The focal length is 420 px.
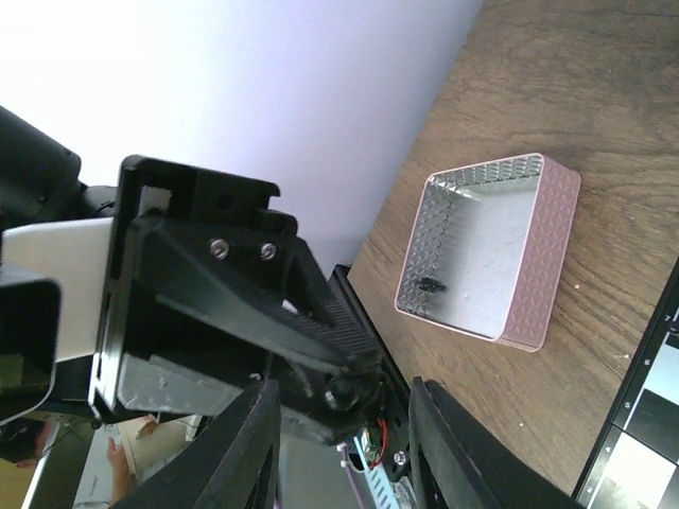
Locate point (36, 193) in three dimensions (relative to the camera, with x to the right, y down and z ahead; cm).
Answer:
(-13.1, -2.7, 17.9)

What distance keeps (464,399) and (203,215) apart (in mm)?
365

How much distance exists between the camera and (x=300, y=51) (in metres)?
0.623

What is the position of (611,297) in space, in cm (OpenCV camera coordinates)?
(21.4, 3.4, 32.1)

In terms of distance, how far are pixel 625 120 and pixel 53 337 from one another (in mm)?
424

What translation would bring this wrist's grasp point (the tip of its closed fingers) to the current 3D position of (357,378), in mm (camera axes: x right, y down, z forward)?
(4, -2, 14)

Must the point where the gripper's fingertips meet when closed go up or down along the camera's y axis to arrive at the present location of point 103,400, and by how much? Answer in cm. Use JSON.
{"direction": "down", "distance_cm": 2.0}

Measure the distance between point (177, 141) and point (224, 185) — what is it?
0.535 m

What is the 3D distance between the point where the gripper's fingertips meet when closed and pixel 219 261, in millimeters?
61

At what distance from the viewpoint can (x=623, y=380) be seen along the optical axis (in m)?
0.283

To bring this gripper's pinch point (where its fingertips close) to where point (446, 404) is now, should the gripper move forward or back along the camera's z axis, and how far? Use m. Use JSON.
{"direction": "back", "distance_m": 0.018}

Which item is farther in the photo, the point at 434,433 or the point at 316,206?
the point at 316,206

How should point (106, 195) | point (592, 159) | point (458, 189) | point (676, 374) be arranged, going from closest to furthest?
1. point (106, 195)
2. point (676, 374)
3. point (592, 159)
4. point (458, 189)

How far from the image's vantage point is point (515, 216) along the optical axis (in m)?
0.431

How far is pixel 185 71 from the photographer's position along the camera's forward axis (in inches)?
23.37

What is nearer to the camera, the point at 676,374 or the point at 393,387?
the point at 676,374

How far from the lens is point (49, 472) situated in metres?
0.811

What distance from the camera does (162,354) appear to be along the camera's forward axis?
0.136m

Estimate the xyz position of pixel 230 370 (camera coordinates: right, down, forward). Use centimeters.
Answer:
(-3.4, 3.8, 13.3)

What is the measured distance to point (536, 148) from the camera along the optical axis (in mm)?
429

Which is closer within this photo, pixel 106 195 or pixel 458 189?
pixel 106 195

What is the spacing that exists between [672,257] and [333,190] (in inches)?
20.52

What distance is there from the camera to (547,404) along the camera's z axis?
1.126 ft

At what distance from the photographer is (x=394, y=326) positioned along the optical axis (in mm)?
575

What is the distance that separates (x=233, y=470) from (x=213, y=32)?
2.118 feet

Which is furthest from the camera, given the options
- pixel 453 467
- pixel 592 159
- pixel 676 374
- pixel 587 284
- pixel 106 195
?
pixel 592 159

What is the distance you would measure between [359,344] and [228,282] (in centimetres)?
4.2
